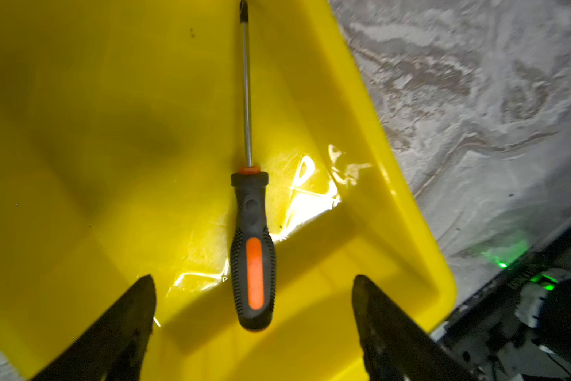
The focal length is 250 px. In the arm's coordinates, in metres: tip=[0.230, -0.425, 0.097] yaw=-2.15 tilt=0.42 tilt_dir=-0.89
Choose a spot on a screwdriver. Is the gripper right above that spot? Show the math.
Screwdriver: at (253, 252)
Going straight down, the gripper lands at: (242, 239)
Gap right in the picture ≈ 0.006 m
Gap up in the picture ≈ -0.007 m
Picture right, in the arm's axes = (cos(yaw), sin(yaw)) = (cos(-2.15), sin(-2.15)) = (-0.547, -0.837)
Picture up, in the arm's axes = (-sin(yaw), cos(yaw)) = (0.837, -0.547)
Move = gap right × picture right + gap up × picture up = 0.006 × (-0.547, -0.837) + (-0.007) × (0.837, -0.547) = (-0.009, -0.001) m
New position = tip + move = (0.230, -0.425) + (-0.009, -0.001) = (0.221, -0.426) m
Length of the move = √((-0.009)² + (-0.001)²) = 0.009 m
Lined up (within 0.02 m)? 0.009 < 0.02, so yes
